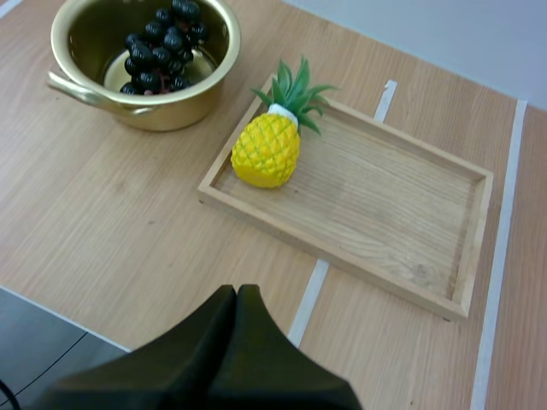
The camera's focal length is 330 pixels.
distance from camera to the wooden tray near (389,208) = 334 millimetres.
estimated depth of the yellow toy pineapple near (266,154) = 276 millimetres.
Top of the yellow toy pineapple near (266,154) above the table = 67 millimetres.
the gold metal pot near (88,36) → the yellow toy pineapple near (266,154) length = 223 millimetres.
